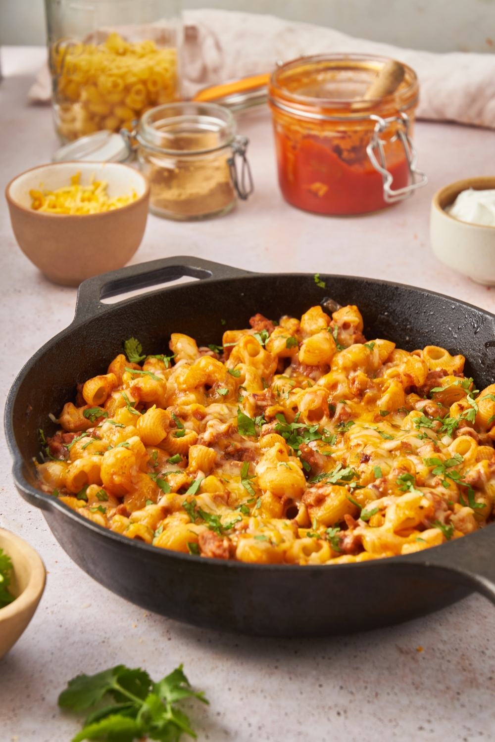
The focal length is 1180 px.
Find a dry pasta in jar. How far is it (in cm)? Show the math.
Pixel: (110, 82)
Opposite edges: (53, 99), (176, 65)
Span in pixels = √((176 - 53)² + (99 - 65)²) = 128 px
Real span ≈ 10.1 cm
Depth = focal length × real span / span in pixels = 1180 × 10.1 / 128 = 93.1 cm
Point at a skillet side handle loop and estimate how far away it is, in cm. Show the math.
Pixel: (145, 280)
Opposite edges: (78, 297), (251, 271)
Span in pixels = √((251 - 78)² + (297 - 271)²) = 175 px
Real span ≈ 10.3 cm
Depth = focal length × real span / span in pixels = 1180 × 10.3 / 175 = 69.5 cm
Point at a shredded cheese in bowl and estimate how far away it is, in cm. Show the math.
Pixel: (78, 198)
Opposite edges: (32, 200), (136, 197)
Span in pixels = √((136 - 32)² + (200 - 197)²) = 104 px
Real span ≈ 7.2 cm
Depth = focal length × real span / span in pixels = 1180 × 7.2 / 104 = 81.7 cm
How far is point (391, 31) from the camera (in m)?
1.21
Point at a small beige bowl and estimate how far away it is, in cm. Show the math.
Pixel: (78, 232)
Opposite edges: (13, 228), (146, 214)
Span in pixels = √((146 - 13)² + (228 - 214)²) = 134 px
Real span ≈ 9.0 cm
Depth = focal length × real span / span in pixels = 1180 × 9.0 / 134 = 79.3 cm
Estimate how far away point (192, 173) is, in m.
0.88
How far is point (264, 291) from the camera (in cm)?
70.0
